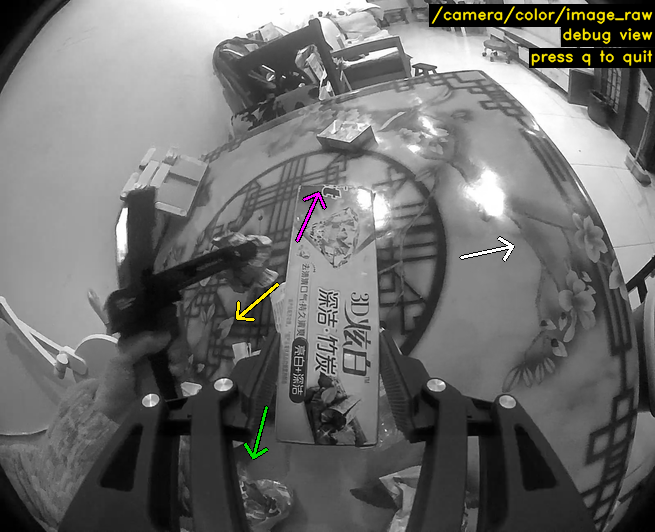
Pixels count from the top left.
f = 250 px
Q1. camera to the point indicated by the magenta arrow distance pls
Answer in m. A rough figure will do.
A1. 0.14 meters

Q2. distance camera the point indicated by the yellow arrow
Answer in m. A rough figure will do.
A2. 0.32 meters

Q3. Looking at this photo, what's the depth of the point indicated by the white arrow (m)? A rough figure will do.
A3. 0.21 meters

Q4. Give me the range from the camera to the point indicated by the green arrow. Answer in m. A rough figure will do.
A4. 0.23 meters

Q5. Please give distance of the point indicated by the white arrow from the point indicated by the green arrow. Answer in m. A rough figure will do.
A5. 0.37 meters

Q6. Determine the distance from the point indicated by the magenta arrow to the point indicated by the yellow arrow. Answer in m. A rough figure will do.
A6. 0.24 meters

